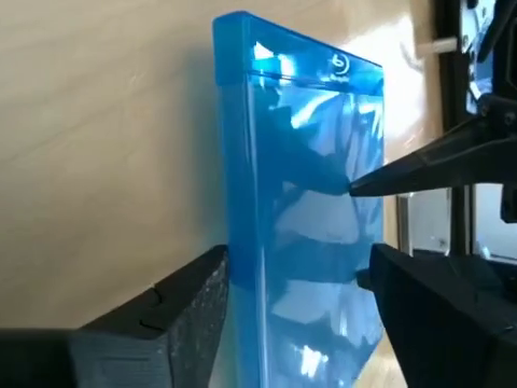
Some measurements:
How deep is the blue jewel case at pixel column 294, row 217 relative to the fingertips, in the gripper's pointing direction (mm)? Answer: roughly 16mm
